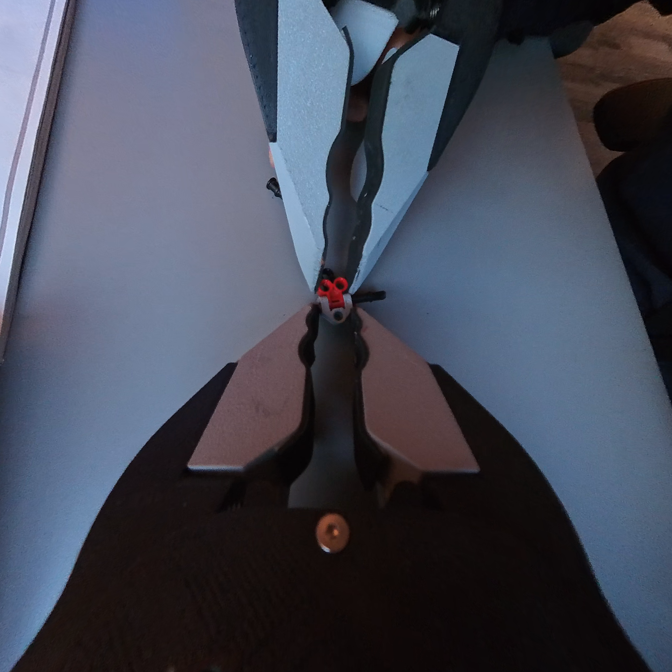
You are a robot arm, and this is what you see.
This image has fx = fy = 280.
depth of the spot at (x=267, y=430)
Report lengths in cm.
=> Roughly 7.2 cm.
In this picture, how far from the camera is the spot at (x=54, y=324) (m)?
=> Its depth is about 0.131 m.
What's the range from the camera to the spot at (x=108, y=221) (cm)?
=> That's 14.7 cm.
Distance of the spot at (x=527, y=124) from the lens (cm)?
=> The spot at (x=527, y=124) sits about 22.4 cm away.
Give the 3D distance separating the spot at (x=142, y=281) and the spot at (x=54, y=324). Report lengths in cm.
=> Around 4.1 cm.
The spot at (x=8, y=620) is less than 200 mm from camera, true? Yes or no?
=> Yes
